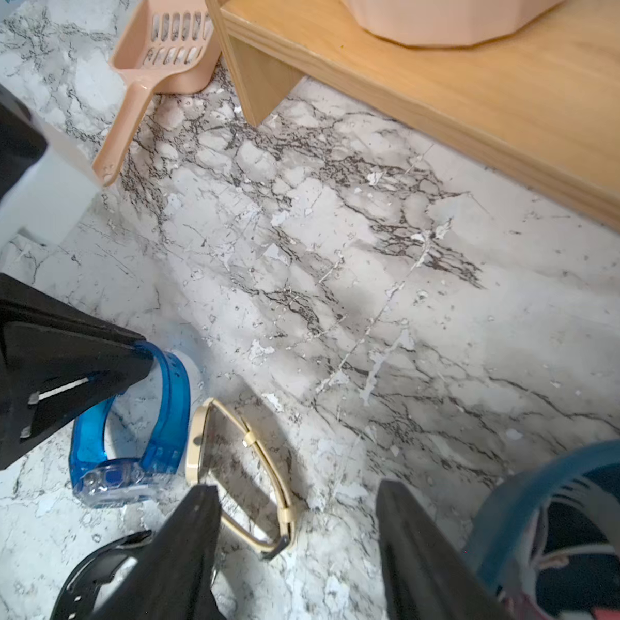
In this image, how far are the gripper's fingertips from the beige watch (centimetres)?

Right now, the beige watch is 8.6 cm from the gripper tips.

